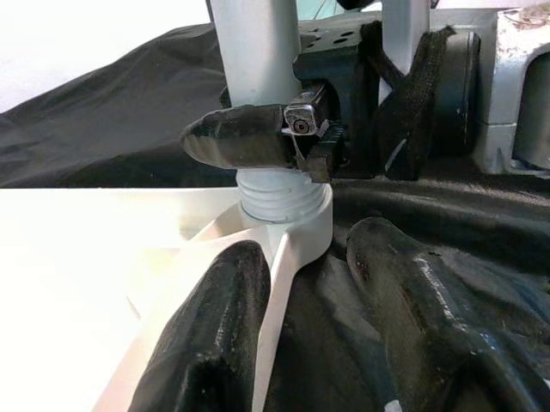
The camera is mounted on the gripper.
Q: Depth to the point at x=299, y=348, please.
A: 15.6 cm.
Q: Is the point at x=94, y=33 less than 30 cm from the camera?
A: No.
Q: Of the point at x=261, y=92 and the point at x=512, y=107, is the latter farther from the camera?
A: No.
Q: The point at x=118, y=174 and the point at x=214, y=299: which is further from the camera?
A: The point at x=118, y=174.
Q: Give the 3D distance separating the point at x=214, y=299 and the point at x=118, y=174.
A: 25.1 cm.
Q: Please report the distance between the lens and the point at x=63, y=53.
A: 52.7 cm.
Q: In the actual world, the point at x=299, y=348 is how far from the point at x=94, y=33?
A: 60.7 cm.
